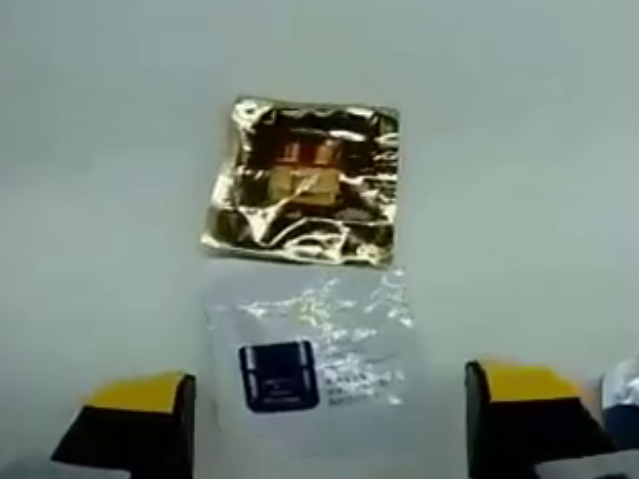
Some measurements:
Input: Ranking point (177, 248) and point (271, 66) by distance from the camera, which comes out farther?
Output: Point (271, 66).
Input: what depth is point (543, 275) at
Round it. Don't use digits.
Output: Five inches.
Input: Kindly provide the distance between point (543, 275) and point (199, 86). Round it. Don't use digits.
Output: Six inches.
